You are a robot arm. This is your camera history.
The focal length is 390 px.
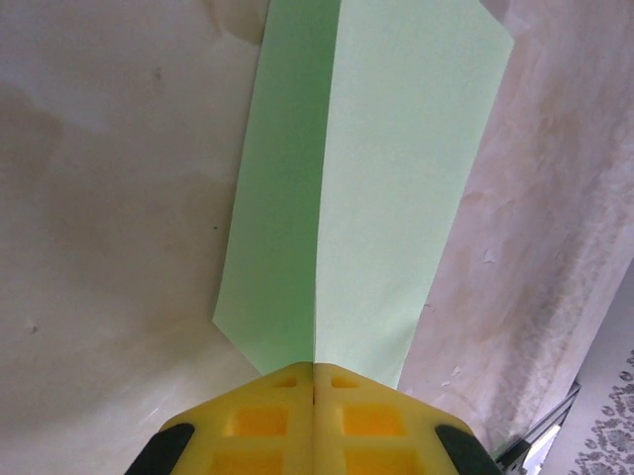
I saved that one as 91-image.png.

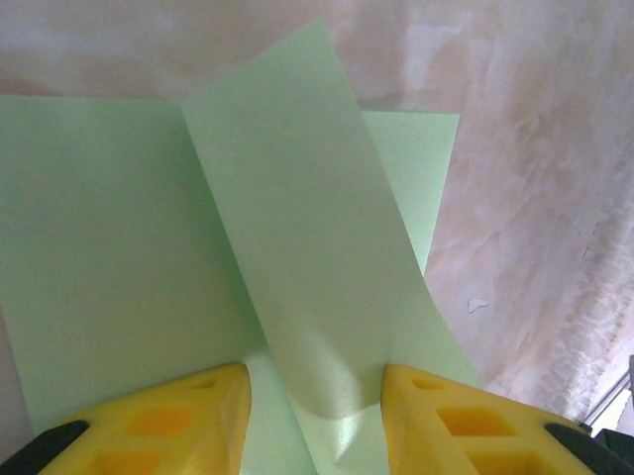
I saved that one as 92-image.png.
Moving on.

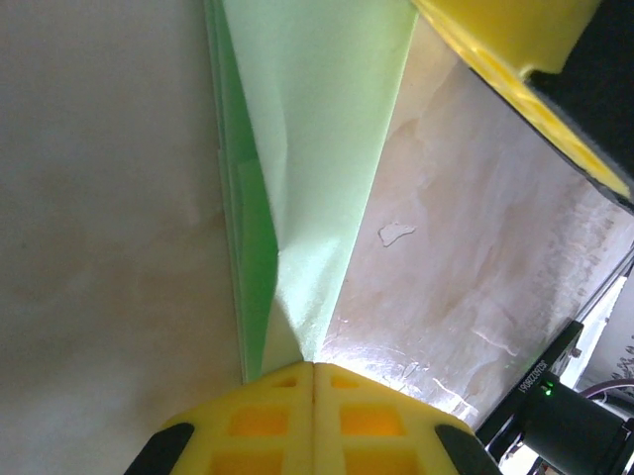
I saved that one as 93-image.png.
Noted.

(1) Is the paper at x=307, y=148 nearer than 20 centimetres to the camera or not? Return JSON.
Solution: {"value": true}
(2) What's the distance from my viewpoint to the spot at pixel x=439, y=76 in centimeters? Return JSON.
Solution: {"value_cm": 9.6}
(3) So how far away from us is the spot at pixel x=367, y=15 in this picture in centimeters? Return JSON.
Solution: {"value_cm": 7.1}
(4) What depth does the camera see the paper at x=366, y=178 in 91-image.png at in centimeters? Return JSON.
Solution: {"value_cm": 11.0}
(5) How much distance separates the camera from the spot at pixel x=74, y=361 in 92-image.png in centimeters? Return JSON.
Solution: {"value_cm": 6.8}
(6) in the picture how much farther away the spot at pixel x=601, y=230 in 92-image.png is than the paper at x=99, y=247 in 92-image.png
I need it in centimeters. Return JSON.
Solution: {"value_cm": 16.3}
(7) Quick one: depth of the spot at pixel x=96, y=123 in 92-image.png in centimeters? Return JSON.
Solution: {"value_cm": 5.8}
